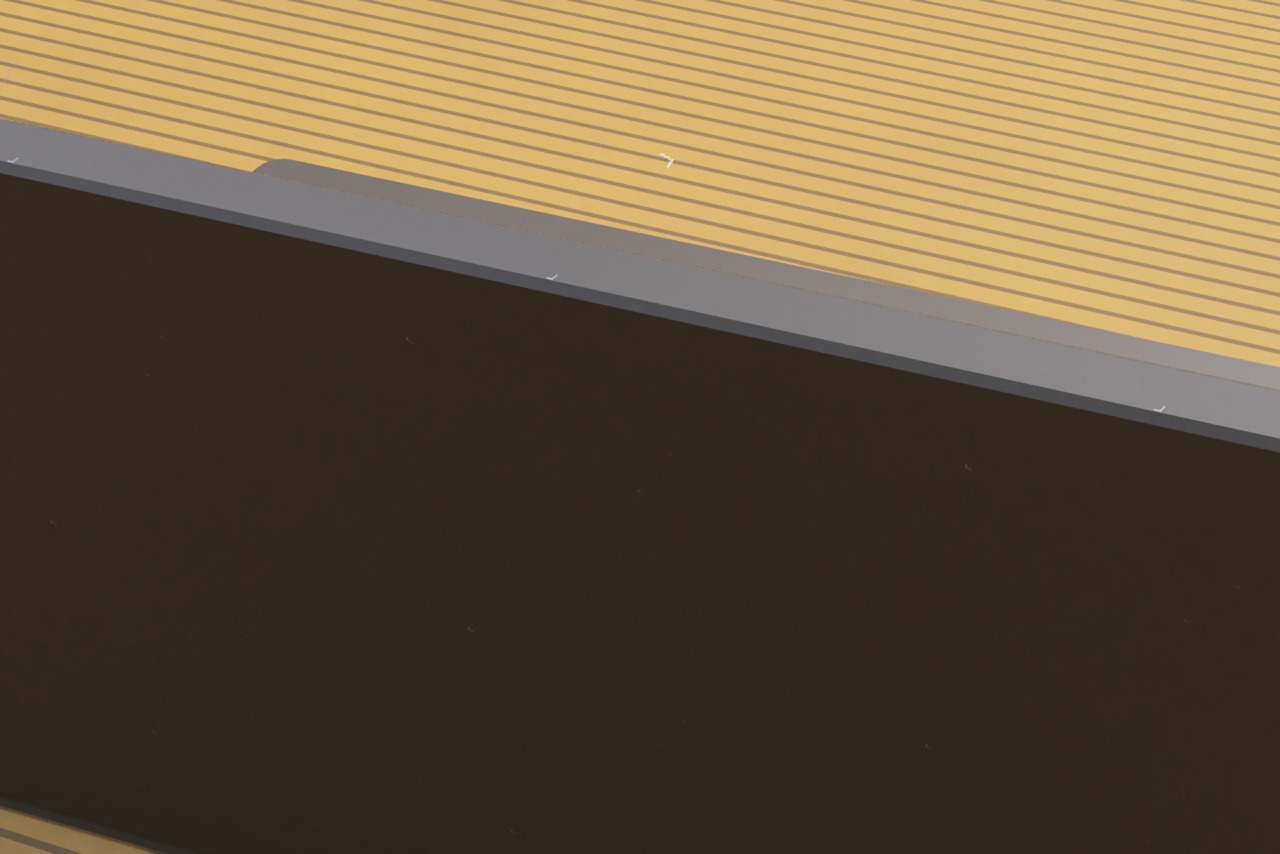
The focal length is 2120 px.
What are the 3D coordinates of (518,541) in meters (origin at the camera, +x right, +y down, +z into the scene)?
(-0.016, 0.015, 0.279)

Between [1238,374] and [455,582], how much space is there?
0.958 feet

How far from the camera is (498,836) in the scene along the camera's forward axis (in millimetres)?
361

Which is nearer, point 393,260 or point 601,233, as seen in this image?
point 393,260

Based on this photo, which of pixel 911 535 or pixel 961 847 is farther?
pixel 961 847

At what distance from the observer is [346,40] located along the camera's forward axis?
0.655 metres

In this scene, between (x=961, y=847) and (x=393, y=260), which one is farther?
(x=961, y=847)

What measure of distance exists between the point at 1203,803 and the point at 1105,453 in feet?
0.245

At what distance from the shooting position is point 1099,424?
0.730 feet

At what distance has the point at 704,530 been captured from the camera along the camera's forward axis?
0.863 ft

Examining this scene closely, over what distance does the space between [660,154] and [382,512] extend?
34.3 cm

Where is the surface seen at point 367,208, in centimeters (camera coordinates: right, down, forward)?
(-3.1, -2.5, 24.1)

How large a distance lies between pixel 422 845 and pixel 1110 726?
14.8 cm

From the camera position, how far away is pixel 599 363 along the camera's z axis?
0.242 meters

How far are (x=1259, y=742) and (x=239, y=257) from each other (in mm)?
137

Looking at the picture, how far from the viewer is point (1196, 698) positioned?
10.20 inches

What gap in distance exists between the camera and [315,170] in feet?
1.906

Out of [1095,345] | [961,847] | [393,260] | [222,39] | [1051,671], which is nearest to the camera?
[393,260]

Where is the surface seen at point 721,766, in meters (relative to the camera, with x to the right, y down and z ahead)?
(0.012, 0.050, 0.314)

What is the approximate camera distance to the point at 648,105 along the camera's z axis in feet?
2.075

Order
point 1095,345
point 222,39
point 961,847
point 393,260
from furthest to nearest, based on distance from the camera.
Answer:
1. point 222,39
2. point 1095,345
3. point 961,847
4. point 393,260

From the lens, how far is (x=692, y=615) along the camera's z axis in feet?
0.921
